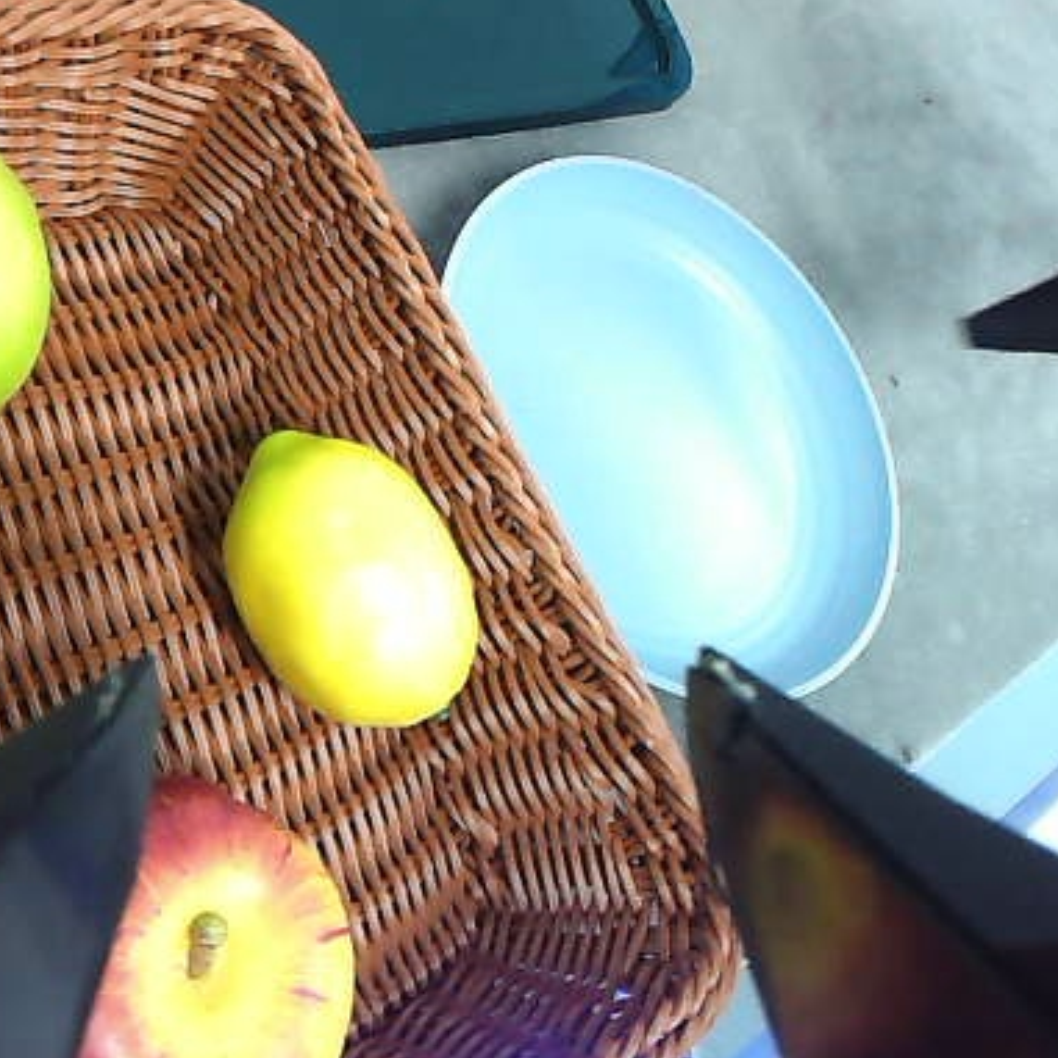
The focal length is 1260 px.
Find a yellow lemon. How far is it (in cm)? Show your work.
Pixel: (351, 576)
Endpoints: (275, 435), (418, 720)
Span in the image = √((418 − 275)² + (720 − 435)²) = 319 px
Real span ≈ 7.8 cm
Depth = focal length × real span ÷ span in the image = 1260 × 7.8 ÷ 319 = 30.8 cm
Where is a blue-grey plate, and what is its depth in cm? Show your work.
Pixel: (684, 412)
Endpoints: (560, 160), (836, 677)
Span in the image = √((836 − 560)² + (677 − 160)²) = 586 px
Real span ≈ 20.3 cm
Depth = focal length × real span ÷ span in the image = 1260 × 20.3 ÷ 586 = 43.6 cm
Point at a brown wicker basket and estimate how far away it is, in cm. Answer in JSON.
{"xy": [209, 301], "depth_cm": 37.2}
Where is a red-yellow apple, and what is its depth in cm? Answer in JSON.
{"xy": [215, 978], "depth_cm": 23.2}
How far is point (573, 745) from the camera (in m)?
0.330
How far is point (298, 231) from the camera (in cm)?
35.7
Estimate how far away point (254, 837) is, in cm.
24.7
